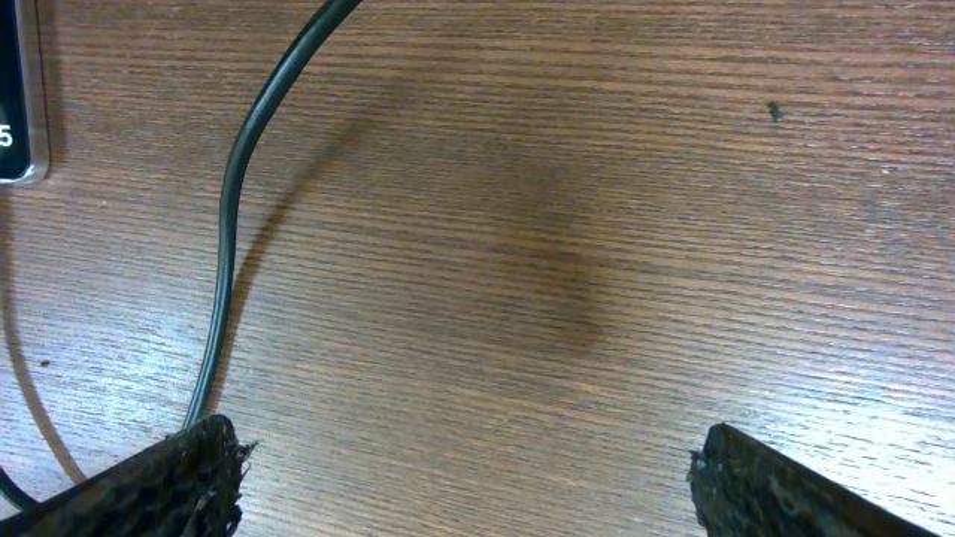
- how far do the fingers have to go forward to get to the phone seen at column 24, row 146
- 9.0 centimetres
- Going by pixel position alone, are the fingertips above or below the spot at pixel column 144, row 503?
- above
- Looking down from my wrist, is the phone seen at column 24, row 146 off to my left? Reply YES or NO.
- YES
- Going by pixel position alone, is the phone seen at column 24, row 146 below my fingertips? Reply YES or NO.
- NO
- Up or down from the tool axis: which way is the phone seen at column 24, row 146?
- up
